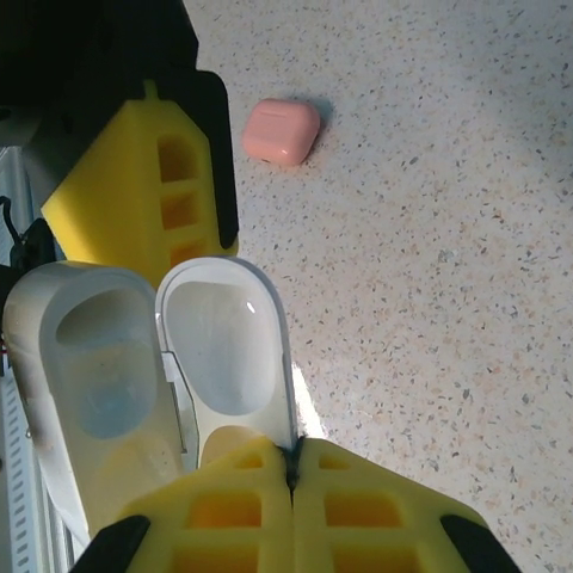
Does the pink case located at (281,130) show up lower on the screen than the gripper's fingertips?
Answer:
no
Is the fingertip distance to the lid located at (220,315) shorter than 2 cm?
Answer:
no
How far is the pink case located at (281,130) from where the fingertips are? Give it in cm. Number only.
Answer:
26.4
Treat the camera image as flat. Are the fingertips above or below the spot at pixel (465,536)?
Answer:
above
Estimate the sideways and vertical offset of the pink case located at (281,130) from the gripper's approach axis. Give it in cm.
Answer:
left by 0.7, up by 3.0
